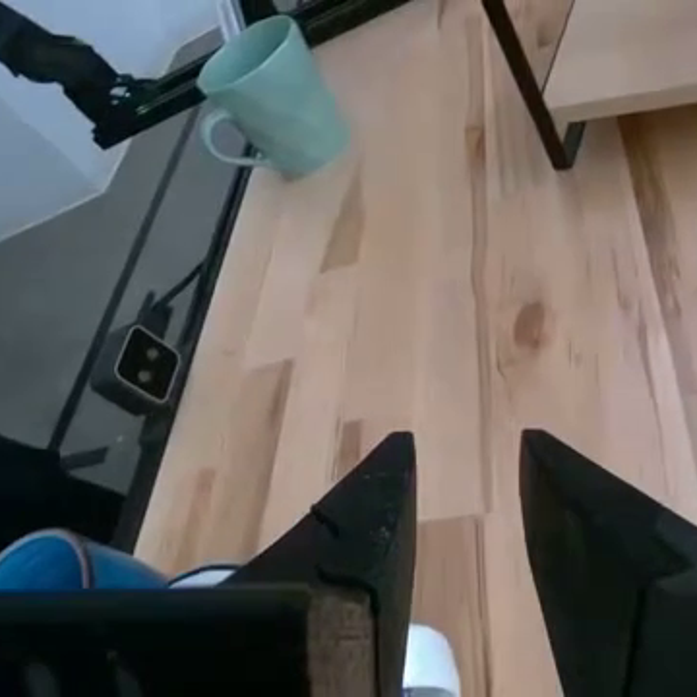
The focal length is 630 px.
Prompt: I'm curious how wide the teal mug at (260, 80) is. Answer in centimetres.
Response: 10.6cm

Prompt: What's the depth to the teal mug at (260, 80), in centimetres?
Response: 45.4cm

